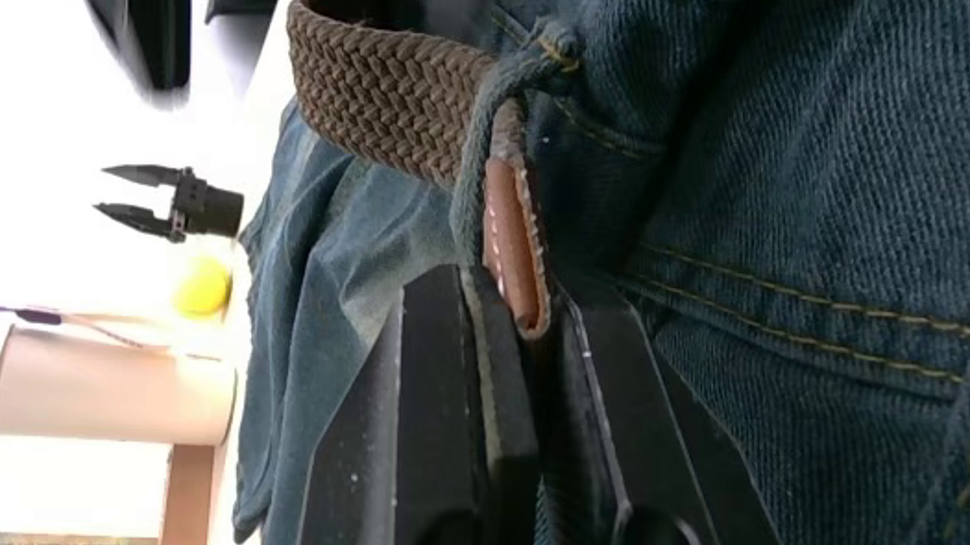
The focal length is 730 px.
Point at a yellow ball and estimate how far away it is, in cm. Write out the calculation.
Pixel: (206, 289)
Edge pixels: (191, 316), (219, 260)
Apparent size = √((219 − 191)² + (316 − 260)²) = 63 px
Actual size ≈ 6.2 cm
Depth = focal length × actual size / apparent size = 730 × 6.2 / 63 = 71.8 cm
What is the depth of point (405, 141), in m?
0.135
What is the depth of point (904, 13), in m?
0.085
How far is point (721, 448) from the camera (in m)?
0.064
